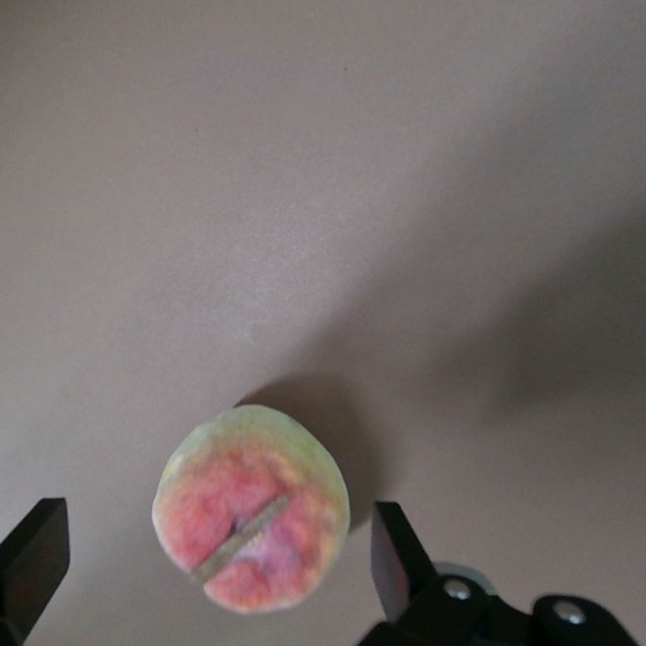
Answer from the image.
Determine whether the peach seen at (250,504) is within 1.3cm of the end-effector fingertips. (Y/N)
N

